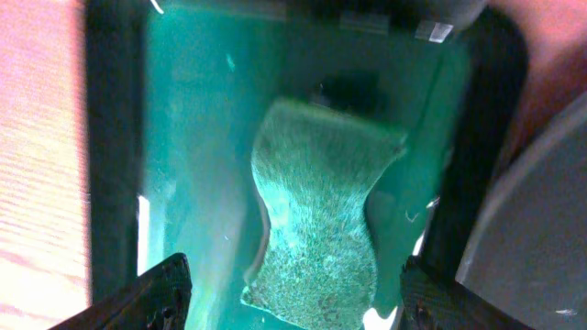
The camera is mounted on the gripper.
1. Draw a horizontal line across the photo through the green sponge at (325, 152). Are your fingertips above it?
No.
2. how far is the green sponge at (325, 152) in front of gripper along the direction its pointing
2.1 in ahead.
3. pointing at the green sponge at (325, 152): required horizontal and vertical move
Just 0.6 in to the right and 0.7 in up.
